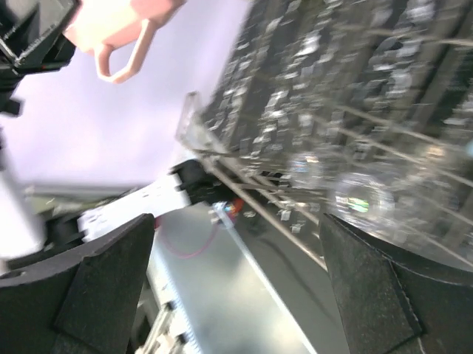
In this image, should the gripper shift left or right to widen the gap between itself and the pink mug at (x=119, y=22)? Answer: right
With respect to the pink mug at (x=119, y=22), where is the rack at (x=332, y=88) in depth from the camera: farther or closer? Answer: farther
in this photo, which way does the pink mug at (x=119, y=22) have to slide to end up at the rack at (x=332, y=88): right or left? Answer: right
